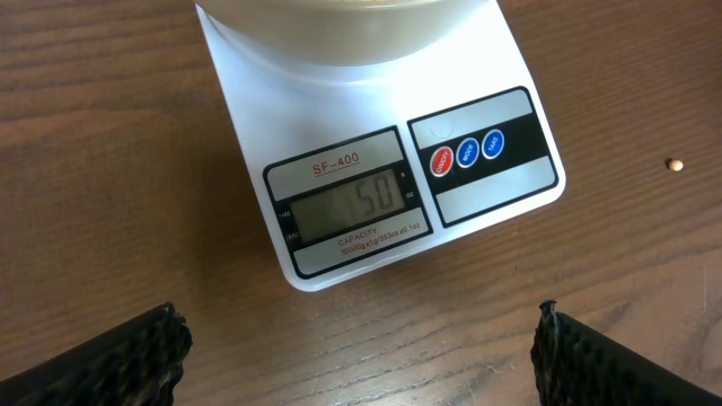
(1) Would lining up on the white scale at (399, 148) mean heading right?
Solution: yes
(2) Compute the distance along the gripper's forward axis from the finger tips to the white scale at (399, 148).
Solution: 9.8 cm from the fingertips.
